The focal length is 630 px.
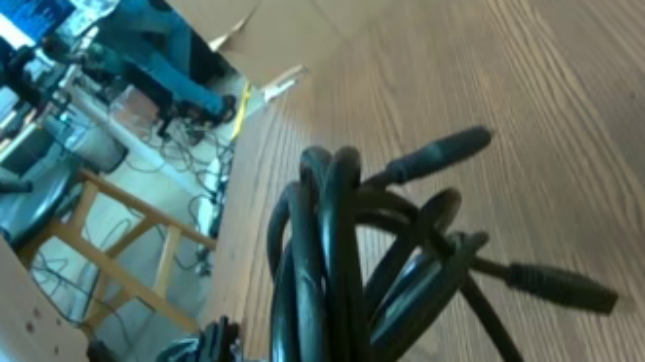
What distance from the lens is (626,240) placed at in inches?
15.05

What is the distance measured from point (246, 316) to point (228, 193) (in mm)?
236

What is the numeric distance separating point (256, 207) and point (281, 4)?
0.931 feet

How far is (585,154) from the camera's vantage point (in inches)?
17.57

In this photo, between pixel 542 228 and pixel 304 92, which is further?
pixel 304 92

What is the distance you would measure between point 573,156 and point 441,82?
20.5cm

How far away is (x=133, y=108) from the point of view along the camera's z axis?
3687mm

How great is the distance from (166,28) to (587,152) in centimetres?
322.0

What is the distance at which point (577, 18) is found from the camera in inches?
21.67

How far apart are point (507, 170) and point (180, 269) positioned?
2.235m

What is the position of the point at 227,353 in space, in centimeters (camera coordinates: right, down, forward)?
(-8.6, 15.4, 57.0)

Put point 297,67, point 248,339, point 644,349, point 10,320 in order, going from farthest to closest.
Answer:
point 297,67
point 248,339
point 10,320
point 644,349

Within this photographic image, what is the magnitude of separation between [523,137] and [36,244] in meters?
1.610

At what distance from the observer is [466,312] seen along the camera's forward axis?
43.0cm

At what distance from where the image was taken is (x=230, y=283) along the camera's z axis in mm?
663

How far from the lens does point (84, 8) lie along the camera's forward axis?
318.1cm

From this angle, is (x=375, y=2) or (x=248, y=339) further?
(x=375, y=2)

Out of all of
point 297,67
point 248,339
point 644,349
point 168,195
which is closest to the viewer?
point 644,349

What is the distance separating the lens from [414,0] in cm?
79.6

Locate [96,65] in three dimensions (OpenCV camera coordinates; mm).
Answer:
(-1217, -624, 3382)

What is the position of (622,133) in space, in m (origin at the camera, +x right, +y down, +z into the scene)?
(0.207, -0.033, 0.436)

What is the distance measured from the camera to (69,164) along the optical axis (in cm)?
194.4

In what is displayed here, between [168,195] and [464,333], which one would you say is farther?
[168,195]
